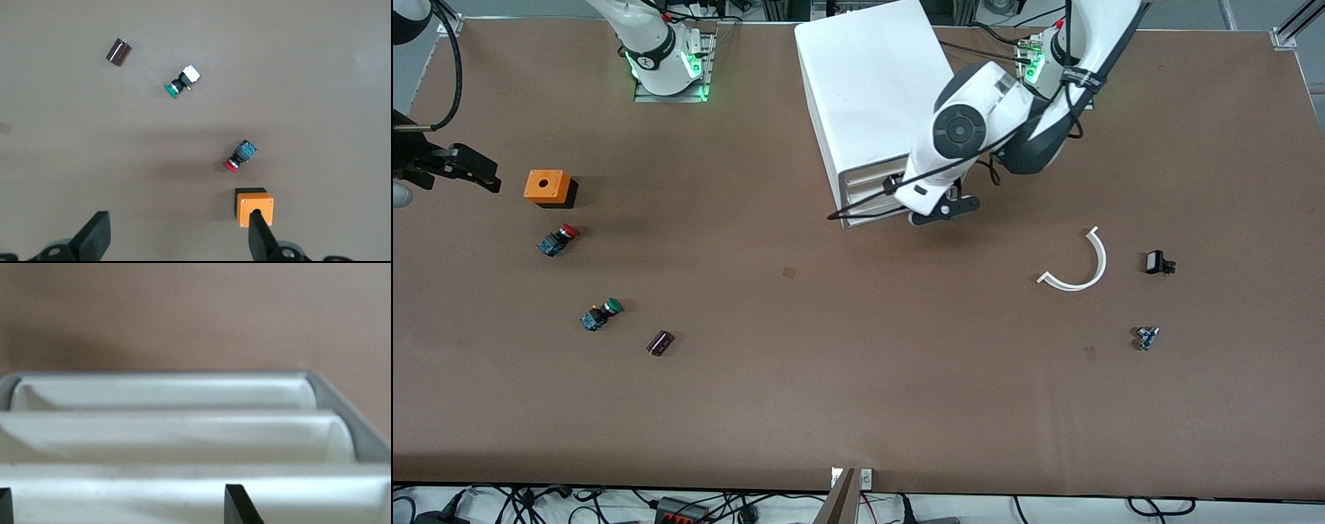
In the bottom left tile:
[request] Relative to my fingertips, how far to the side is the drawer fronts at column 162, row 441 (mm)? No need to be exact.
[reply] Should be 24 millimetres right.
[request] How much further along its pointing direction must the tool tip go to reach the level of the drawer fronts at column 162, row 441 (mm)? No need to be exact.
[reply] Still 87 millimetres.
